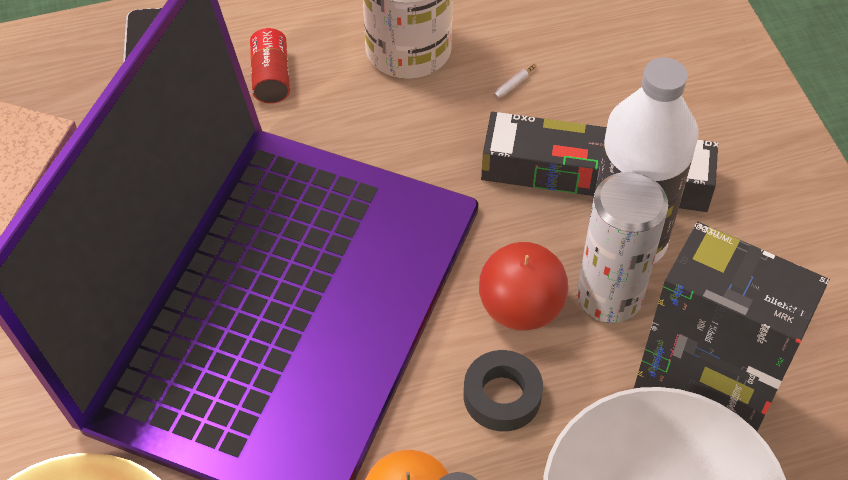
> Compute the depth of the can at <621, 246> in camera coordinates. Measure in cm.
About 91.9cm
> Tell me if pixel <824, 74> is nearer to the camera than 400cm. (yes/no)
Yes
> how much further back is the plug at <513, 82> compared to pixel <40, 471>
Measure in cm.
About 21.9cm
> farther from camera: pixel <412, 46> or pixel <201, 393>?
Pixel <412, 46>
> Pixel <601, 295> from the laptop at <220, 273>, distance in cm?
About 30.1cm
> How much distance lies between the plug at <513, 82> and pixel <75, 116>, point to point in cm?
About 38.9cm
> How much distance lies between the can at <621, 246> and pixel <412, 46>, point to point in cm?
About 30.1cm
